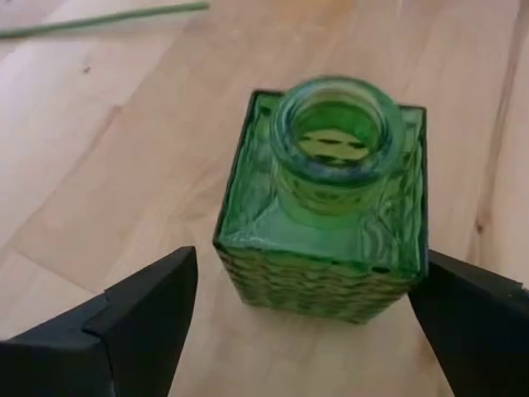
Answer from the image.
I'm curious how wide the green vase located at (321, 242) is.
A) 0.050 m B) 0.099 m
A) 0.050 m
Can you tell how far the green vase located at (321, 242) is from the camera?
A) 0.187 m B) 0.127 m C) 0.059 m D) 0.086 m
D) 0.086 m
